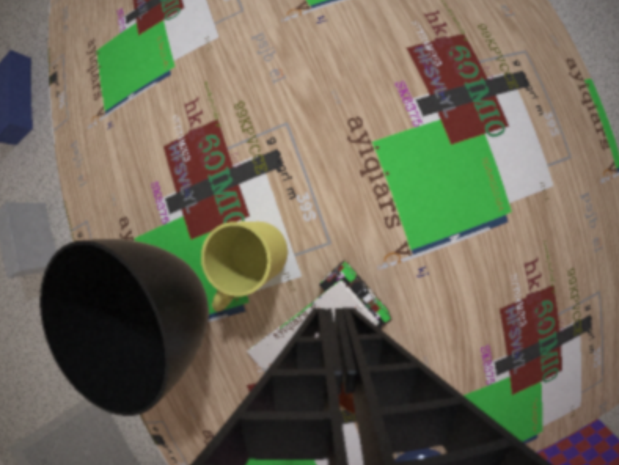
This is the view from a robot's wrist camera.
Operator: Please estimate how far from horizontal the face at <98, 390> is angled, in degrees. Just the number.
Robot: 88
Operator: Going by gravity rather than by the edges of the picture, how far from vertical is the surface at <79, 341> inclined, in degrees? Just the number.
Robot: 5
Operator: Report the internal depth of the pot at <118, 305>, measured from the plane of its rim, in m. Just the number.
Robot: 0.136
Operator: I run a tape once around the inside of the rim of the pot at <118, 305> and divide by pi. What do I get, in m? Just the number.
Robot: 0.191
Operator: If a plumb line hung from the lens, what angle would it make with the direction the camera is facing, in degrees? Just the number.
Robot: 8
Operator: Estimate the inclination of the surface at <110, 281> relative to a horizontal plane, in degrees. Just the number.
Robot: 72
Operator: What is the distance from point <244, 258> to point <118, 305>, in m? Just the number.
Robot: 0.216
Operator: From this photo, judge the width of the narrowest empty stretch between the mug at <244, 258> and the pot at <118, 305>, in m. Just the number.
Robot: 0.017
